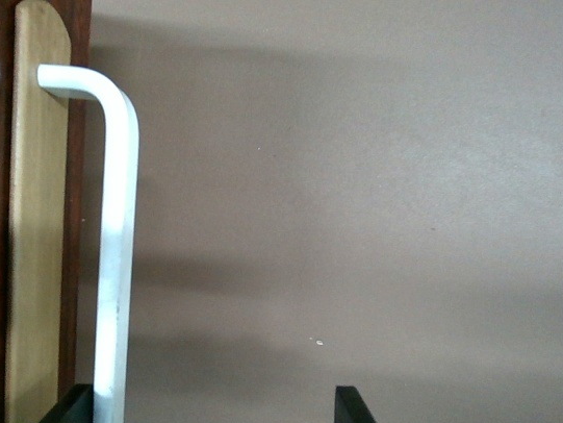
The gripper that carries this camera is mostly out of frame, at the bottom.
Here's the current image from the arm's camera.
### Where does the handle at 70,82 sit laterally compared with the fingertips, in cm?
left: 4.8 cm

